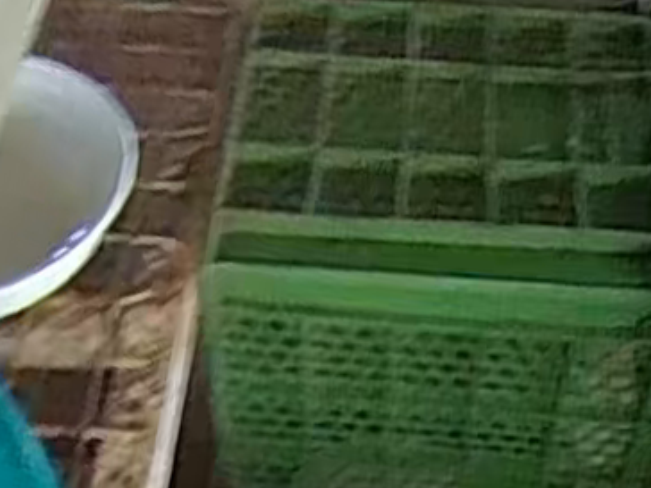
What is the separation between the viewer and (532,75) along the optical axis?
975 millimetres

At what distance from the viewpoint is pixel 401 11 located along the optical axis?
103.7 cm

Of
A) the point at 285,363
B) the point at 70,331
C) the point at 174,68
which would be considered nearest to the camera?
the point at 70,331

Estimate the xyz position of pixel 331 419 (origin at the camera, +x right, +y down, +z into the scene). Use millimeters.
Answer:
(6, 140, 982)

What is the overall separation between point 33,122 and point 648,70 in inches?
18.77

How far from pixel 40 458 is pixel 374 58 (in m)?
0.493

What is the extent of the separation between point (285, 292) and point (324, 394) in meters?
0.124

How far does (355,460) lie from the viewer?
1.025 meters

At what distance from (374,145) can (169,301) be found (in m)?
0.195

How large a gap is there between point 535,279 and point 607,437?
0.189 m

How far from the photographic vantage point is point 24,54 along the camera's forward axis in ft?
2.803

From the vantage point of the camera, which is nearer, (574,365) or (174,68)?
(574,365)

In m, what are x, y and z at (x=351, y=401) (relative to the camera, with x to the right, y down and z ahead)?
(0.021, 0.123, 0.959)

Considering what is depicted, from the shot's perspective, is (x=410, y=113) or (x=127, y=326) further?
(x=410, y=113)

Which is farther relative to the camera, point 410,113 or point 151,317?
point 410,113

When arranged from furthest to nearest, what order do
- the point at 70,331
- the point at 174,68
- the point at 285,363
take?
the point at 174,68, the point at 285,363, the point at 70,331

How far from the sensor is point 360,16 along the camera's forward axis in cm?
103.1

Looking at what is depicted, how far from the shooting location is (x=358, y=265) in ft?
2.824

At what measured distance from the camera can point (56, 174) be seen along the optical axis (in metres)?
0.894

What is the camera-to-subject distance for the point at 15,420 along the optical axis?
1.911 ft

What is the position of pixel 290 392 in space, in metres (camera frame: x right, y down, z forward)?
(-0.026, 0.115, 0.960)

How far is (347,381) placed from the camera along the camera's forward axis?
0.940 m

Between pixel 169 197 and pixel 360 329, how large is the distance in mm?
169
